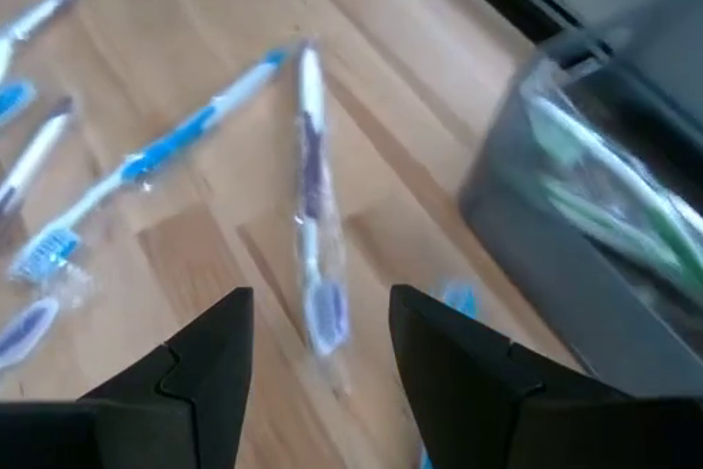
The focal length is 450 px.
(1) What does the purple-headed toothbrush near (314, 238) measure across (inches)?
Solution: 0.8
